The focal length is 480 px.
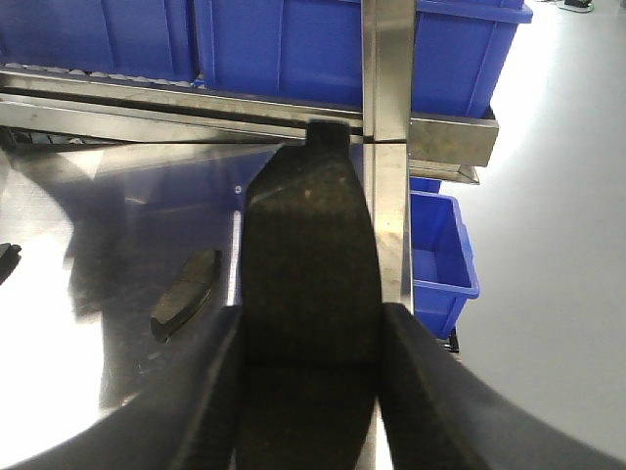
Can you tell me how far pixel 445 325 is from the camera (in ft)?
3.32

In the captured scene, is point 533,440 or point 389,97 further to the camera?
point 389,97

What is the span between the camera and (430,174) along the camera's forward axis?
766 mm

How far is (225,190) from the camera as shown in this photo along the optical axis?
603 millimetres

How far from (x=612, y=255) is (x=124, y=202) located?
5.647 feet

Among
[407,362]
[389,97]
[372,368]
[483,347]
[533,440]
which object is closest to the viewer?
[533,440]

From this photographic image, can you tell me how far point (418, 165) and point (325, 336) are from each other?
67.9 cm

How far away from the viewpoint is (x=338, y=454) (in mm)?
116

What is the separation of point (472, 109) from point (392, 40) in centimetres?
21.0

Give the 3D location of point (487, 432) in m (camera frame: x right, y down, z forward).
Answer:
(0.024, 0.029, 0.067)

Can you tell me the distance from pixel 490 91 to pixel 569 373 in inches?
39.66

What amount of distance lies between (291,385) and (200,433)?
4.2 cm

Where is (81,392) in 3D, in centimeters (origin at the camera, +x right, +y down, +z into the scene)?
(-18.0, 13.5, 38.2)

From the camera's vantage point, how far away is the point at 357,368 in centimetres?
11.2

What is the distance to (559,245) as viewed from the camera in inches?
69.80

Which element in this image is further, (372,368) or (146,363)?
(146,363)

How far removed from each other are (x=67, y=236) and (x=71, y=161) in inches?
7.06

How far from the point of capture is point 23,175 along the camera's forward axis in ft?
2.16

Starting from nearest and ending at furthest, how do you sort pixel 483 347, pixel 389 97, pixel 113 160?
1. pixel 389 97
2. pixel 113 160
3. pixel 483 347

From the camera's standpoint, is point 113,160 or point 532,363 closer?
point 113,160

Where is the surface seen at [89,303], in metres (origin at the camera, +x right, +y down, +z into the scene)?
(-0.211, 0.079, 0.461)

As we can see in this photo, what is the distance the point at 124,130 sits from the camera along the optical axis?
714 millimetres

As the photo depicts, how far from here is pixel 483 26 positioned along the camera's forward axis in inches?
26.00
